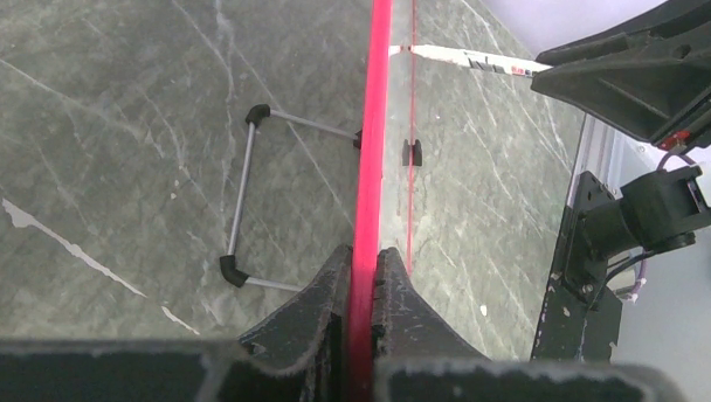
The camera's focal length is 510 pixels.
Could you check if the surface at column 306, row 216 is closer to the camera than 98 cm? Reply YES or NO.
YES.
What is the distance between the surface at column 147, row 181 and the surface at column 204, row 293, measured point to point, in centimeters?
8.8
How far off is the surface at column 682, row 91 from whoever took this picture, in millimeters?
263
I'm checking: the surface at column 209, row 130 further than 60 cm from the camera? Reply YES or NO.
NO.
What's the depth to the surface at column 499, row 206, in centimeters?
56.4
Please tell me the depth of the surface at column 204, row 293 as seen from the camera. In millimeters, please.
355
